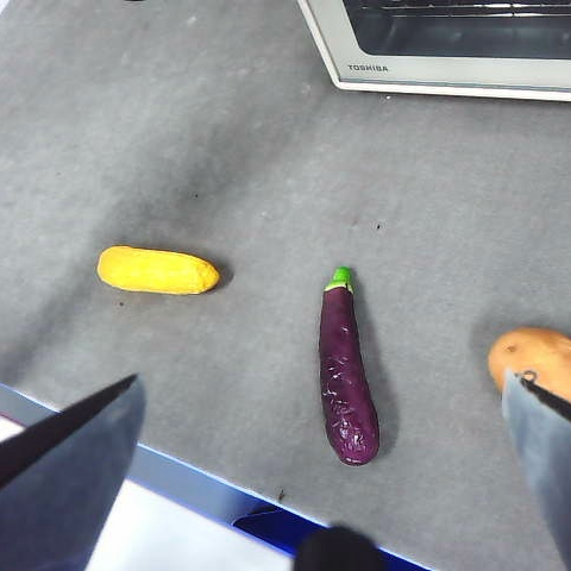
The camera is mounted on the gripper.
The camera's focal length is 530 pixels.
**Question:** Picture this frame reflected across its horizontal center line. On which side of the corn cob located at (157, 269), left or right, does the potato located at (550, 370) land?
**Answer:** right

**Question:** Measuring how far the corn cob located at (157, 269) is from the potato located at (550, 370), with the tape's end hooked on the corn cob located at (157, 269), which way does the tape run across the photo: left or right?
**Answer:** right

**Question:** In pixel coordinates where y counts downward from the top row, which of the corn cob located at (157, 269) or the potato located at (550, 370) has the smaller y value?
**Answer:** the corn cob

